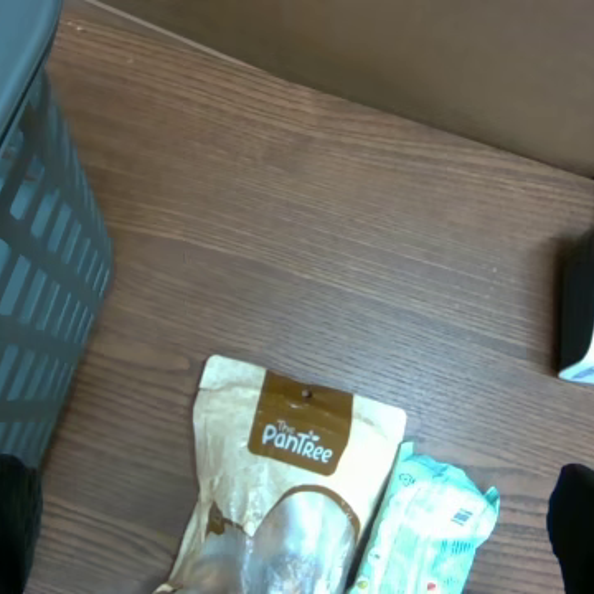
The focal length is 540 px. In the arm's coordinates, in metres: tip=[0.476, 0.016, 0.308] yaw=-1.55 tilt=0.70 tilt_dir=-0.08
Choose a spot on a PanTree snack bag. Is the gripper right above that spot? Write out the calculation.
PanTree snack bag: at (297, 439)
Spot straight below the gripper: (252, 446)
Error right in the image ≈ 0.031 m
Error up in the image ≈ 0.004 m
Image right, in the arm's axes = (cos(yaw), sin(yaw)) = (cos(-1.55), sin(-1.55)) = (0.021, -1.000)
Image up, in the arm's axes = (-sin(yaw), cos(yaw)) = (1.000, 0.021)
Move = error right * image right + error up * image up = 0.031 * (0.021, -1.000) + 0.004 * (1.000, 0.021) = (0.005, -0.031) m
New position = tip + move = (0.476, 0.016) + (0.005, -0.031) = (0.481, -0.015) m
Length of the move = sqrt(0.005^2 + (-0.031)^2) = 0.031 m
Lined up (within 0.02 m)? 0.031 >= 0.02, so no
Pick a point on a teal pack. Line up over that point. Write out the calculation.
Teal pack: at (438, 517)
Spot straight below the gripper: (252, 446)
Error right in the image ≈ 0.131 m
Error up in the image ≈ -0.048 m
Image right, in the arm's axes = (cos(yaw), sin(yaw)) = (cos(-1.55), sin(-1.55)) = (0.021, -1.000)
Image up, in the arm's axes = (-sin(yaw), cos(yaw)) = (1.000, 0.021)
Move = error right * image right + error up * image up = 0.131 * (0.021, -1.000) + (-0.048) * (1.000, 0.021) = (-0.045, -0.132) m
New position = tip + move = (0.476, 0.016) + (-0.045, -0.132) = (0.431, -0.116) m
Length of the move = sqrt((-0.045)^2 + (-0.132)^2) = 0.139 m
Already lined up (within 0.02 m)? 0.139 >= 0.02, so no
